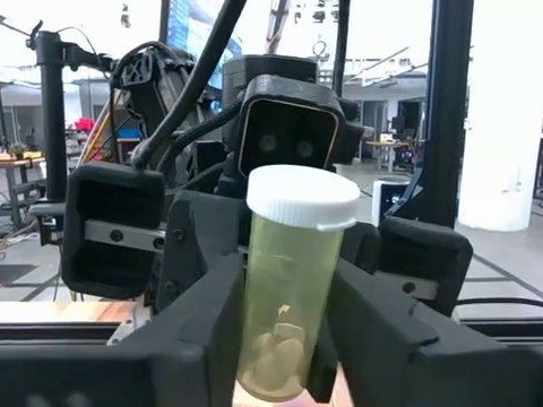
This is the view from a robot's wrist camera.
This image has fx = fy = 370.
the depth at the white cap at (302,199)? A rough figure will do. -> 0.08 m
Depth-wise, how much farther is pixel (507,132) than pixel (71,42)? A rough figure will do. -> 2.65 m
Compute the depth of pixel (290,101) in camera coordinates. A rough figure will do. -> 0.17 m
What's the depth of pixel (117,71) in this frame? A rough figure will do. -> 0.43 m
